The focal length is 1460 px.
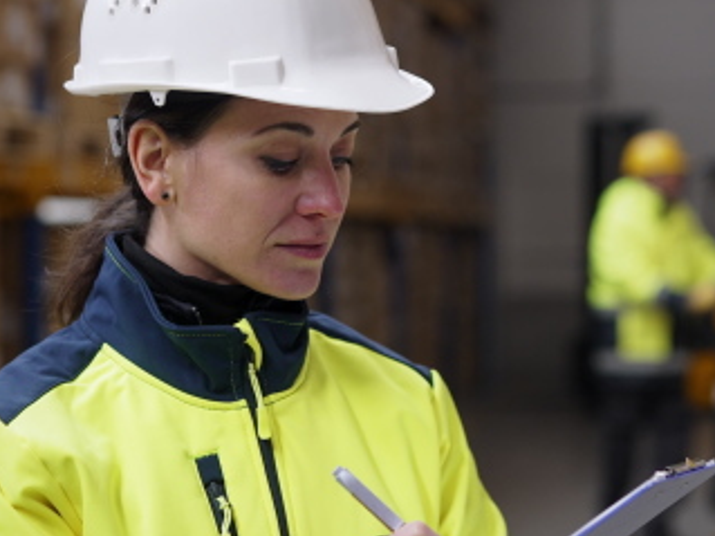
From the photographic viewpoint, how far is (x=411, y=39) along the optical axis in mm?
10411

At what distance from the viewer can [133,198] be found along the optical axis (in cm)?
170

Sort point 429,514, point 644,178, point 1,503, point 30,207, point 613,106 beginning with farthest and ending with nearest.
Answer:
point 613,106 > point 644,178 > point 30,207 > point 429,514 > point 1,503

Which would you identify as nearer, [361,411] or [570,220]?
[361,411]

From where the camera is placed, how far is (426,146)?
11.4 m

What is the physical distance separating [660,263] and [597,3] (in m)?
7.98

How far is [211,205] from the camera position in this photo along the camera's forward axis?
1.51 meters

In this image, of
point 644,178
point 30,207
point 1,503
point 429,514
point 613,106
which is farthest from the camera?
point 613,106

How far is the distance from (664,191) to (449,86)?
5447 mm

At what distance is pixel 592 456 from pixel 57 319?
8190mm

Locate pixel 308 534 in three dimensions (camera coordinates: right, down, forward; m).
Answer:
(-0.05, 0.28, 1.51)

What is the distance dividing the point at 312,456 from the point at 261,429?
7 centimetres

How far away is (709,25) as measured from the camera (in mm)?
14216

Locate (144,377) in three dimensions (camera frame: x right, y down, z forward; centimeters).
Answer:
(-22, 11, 150)

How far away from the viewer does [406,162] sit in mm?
10676

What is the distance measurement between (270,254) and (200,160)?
0.40 ft

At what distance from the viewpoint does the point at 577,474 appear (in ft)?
29.5

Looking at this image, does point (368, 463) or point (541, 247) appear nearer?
point (368, 463)

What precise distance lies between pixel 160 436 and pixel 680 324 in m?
5.73

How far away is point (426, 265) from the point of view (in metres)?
12.1

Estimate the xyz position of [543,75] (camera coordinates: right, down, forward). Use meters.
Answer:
(1.86, -1.93, 14.53)

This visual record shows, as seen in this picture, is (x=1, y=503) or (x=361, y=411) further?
(x=361, y=411)

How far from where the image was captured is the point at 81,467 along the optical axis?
1.41m
